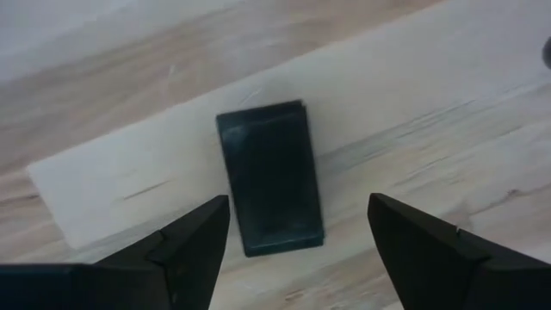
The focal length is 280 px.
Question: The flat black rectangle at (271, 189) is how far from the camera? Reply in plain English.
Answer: Roughly 11.4cm.

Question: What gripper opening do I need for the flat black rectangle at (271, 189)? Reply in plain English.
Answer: About 3.5cm, judging by the image.

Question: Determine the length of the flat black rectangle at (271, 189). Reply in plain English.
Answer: 6.1cm end to end.

